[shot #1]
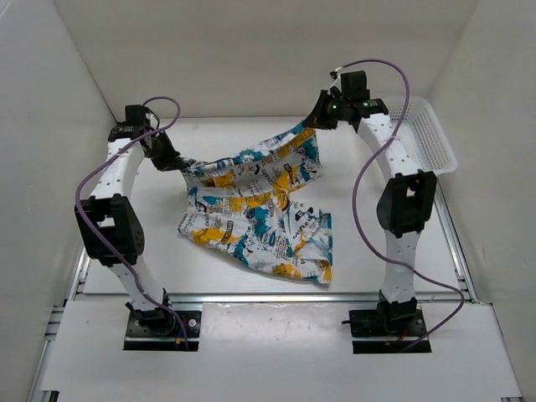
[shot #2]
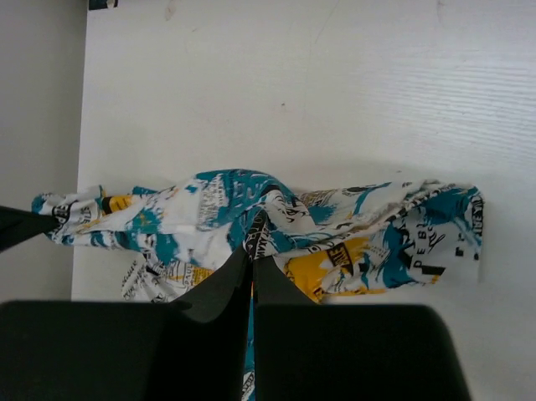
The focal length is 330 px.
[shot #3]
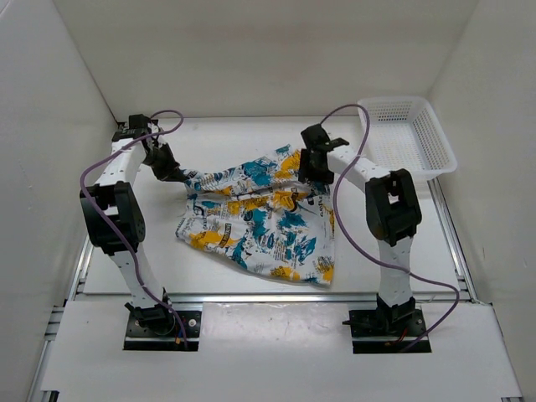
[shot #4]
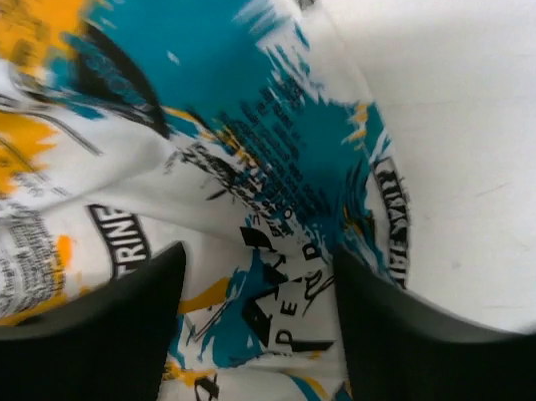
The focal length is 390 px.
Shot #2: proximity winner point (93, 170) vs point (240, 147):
point (240, 147)
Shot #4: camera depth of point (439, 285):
180 mm
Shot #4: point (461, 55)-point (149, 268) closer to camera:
point (149, 268)
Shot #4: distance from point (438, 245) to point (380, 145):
55 mm
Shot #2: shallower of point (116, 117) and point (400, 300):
point (400, 300)
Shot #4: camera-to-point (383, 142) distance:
152 mm
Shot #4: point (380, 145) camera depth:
152 mm
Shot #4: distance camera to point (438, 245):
171 mm
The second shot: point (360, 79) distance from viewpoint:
321 mm
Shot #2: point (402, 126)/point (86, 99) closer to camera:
point (402, 126)
